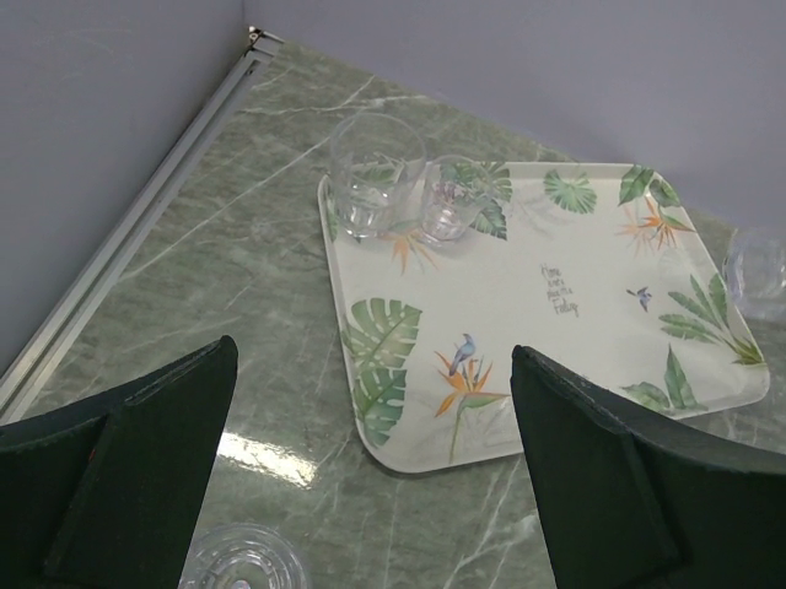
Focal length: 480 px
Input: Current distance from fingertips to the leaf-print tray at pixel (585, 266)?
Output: 432 millimeters.
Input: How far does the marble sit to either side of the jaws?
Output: 142 millimeters to the left.
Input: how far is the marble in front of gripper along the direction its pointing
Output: 216 millimeters.
